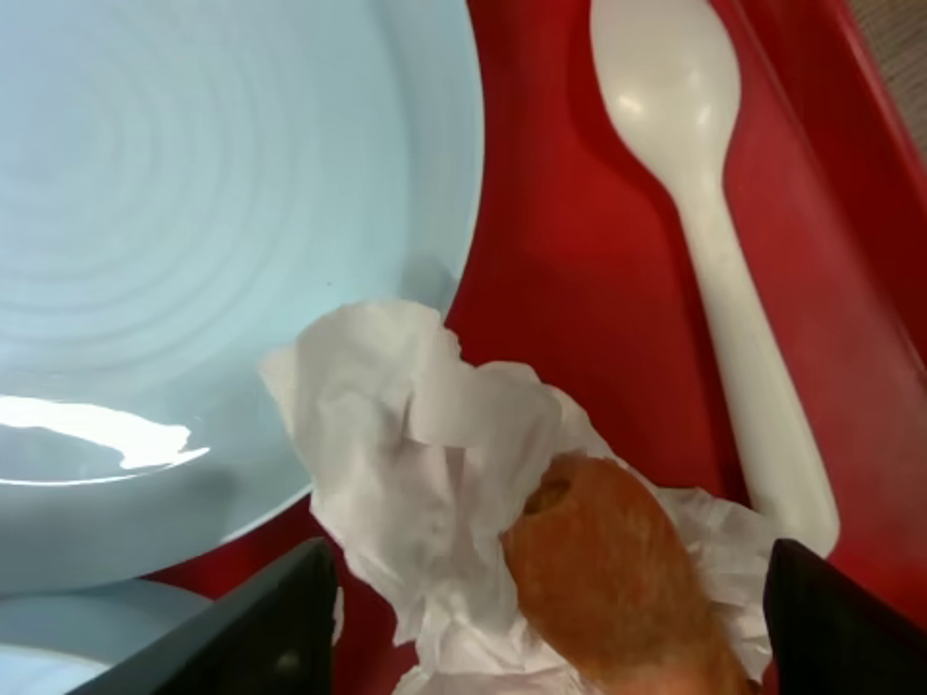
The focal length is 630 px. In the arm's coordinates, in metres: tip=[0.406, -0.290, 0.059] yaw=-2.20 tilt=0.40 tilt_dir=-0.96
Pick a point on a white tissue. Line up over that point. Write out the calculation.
White tissue: at (429, 435)
Spot straight below the gripper: (532, 507)
Error right in the picture ≈ -0.020 m
Error up in the picture ≈ 0.017 m
Picture right, in the arm's axes = (cos(yaw), sin(yaw)) = (cos(-2.20), sin(-2.20)) = (-0.589, -0.808)
Picture up, in the arm's axes = (-sin(yaw), cos(yaw)) = (0.808, -0.589)
Move = error right * picture right + error up * picture up = -0.020 * (-0.589, -0.808) + 0.017 * (0.808, -0.589) = (0.026, 0.006) m
Target = tip + move = (0.406, -0.290) + (0.026, 0.006) = (0.432, -0.284) m
Length of the move = sqrt(0.026^2 + 0.006^2) = 0.027 m
Lined up before moving (within 0.02 m)? 0.027 >= 0.02, so no
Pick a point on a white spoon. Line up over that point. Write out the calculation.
White spoon: at (665, 58)
Spot straight below the gripper: (532, 507)
Error right in the picture ≈ 0.032 m
Error up in the picture ≈ 0.097 m
Picture right, in the arm's axes = (cos(yaw), sin(yaw)) = (cos(-2.20), sin(-2.20)) = (-0.589, -0.808)
Picture up, in the arm's axes = (-sin(yaw), cos(yaw)) = (0.808, -0.589)
Move = error right * picture right + error up * picture up = 0.032 * (-0.589, -0.808) + 0.097 * (0.808, -0.589) = (0.060, -0.083) m
Target = tip + move = (0.406, -0.290) + (0.060, -0.083) = (0.466, -0.373) m
Length of the move = sqrt(0.060^2 + (-0.083)^2) = 0.102 m
Lined up before moving (within 0.02 m)? 0.102 >= 0.02, so no
